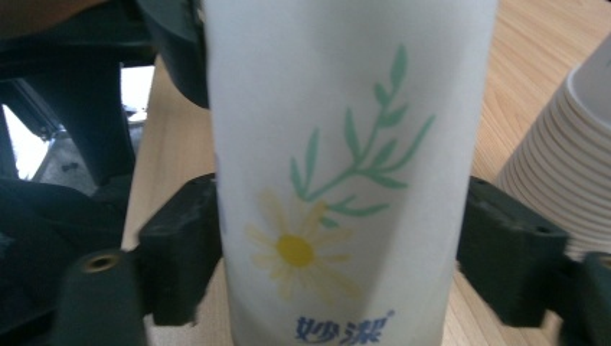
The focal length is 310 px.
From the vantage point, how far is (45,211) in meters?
0.29

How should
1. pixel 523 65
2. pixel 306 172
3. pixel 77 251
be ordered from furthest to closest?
1. pixel 523 65
2. pixel 77 251
3. pixel 306 172

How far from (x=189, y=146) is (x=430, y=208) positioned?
9.59 inches

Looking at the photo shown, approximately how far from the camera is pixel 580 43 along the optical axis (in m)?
0.35

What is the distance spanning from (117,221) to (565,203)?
355 mm

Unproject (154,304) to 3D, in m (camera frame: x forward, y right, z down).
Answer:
(0.068, -0.033, 0.029)

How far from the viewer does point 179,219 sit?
7.0cm

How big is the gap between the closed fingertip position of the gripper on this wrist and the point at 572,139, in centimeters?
11.6

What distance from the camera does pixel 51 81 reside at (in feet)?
1.09

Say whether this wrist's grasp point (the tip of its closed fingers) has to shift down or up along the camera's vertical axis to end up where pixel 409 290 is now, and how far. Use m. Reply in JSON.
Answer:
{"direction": "down", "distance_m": 0.018}

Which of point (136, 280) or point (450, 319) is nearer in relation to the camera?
point (136, 280)

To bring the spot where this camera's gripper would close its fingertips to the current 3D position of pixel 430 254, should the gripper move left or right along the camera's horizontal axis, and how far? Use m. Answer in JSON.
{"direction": "right", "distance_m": 0.017}

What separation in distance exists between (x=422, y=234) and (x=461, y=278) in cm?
15.2

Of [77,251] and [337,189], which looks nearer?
[337,189]

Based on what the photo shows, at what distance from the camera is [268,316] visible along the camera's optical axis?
69mm

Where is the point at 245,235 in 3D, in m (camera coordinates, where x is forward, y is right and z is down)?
(0.064, -0.012, 0.013)

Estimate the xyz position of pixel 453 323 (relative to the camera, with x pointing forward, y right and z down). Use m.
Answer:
(0.171, 0.081, 0.083)

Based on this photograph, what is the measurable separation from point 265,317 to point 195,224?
0.086ft

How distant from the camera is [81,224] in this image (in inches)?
11.63

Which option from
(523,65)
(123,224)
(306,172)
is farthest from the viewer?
(523,65)

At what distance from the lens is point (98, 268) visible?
61 millimetres

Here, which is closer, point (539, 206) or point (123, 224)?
point (539, 206)

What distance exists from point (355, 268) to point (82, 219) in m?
0.33

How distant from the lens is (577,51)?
1.131 ft

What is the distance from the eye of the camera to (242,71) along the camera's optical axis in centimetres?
5.2

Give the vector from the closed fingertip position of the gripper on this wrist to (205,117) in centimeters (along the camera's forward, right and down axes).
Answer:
(18.1, -10.2, -5.8)

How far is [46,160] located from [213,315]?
4.326ft
